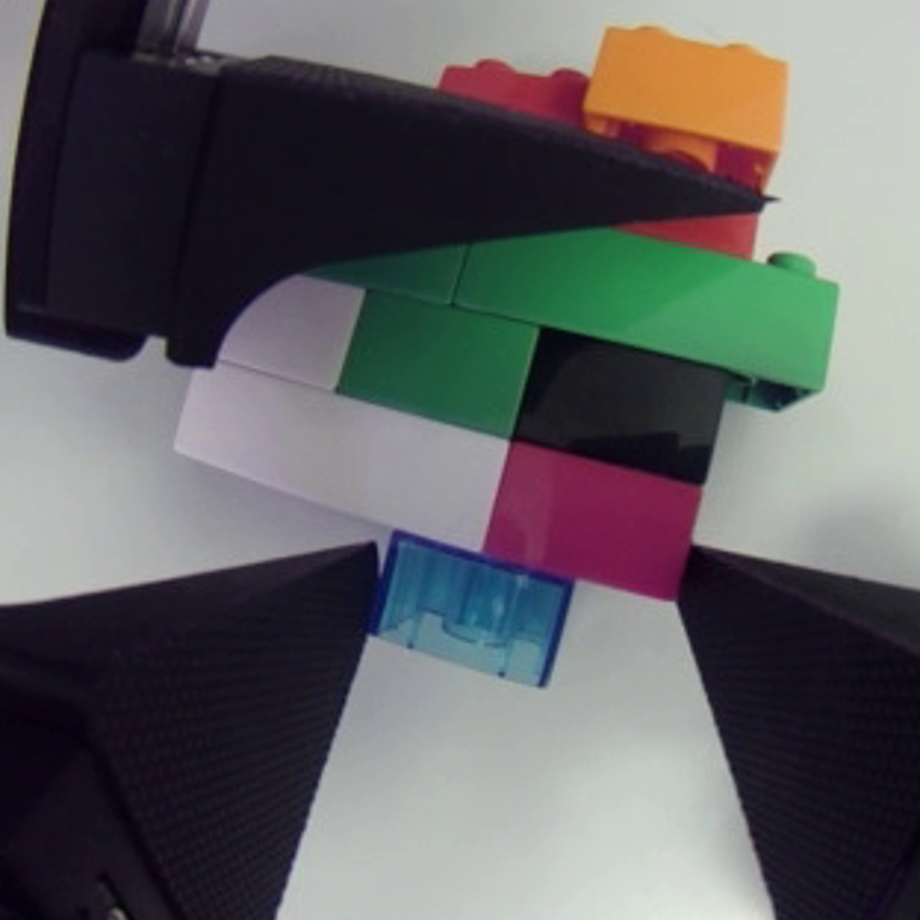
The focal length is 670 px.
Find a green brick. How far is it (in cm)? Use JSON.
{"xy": [434, 355], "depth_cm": 11.9}
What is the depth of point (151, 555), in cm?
13.7
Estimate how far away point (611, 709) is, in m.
0.127
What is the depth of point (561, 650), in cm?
13.1
